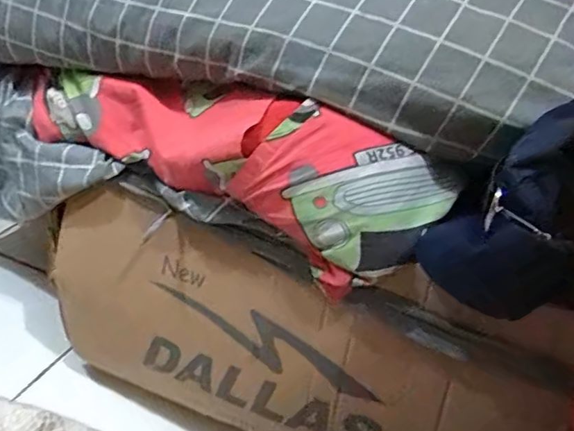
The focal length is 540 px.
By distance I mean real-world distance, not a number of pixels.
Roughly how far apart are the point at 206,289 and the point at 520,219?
1.121ft

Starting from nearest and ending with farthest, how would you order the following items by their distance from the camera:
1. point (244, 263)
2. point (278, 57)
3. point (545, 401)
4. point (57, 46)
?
1. point (545, 401)
2. point (278, 57)
3. point (244, 263)
4. point (57, 46)

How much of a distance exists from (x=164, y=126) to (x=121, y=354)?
0.28 meters

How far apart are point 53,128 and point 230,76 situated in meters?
0.26

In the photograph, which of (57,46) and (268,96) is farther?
(57,46)

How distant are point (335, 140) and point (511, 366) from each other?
0.809 ft

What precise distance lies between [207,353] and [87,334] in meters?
0.18

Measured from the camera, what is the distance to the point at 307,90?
0.49 meters

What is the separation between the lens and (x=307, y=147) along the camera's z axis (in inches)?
19.03

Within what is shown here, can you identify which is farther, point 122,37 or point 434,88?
point 122,37

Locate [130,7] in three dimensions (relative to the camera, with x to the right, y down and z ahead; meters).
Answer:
(-0.167, -0.221, 0.586)

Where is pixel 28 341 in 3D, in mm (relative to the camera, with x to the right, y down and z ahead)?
(-371, 182, 794)

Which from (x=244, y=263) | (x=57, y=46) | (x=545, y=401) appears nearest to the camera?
(x=545, y=401)

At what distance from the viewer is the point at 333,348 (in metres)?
0.53

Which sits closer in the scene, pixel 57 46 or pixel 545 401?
pixel 545 401

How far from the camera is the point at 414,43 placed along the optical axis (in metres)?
0.47

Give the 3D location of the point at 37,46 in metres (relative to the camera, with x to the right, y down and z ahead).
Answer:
(-0.291, -0.197, 0.649)

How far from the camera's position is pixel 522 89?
43.4cm

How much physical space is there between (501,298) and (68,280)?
50.8cm

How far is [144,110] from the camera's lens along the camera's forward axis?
58.9 cm

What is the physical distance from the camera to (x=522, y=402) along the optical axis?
0.45 m

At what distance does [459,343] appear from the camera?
1.524 ft

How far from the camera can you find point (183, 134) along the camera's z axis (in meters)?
0.56
